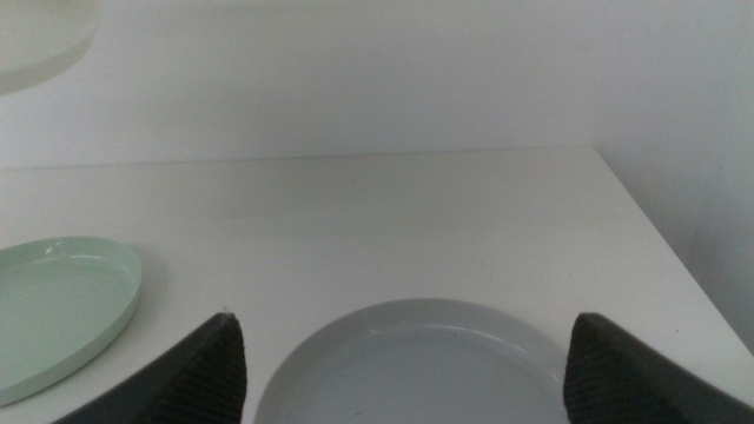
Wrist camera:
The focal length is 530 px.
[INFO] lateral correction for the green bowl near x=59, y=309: left
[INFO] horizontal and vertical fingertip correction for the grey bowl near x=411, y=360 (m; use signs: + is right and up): 0.015, -0.139
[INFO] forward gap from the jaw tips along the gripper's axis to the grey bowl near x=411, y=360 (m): 0.189
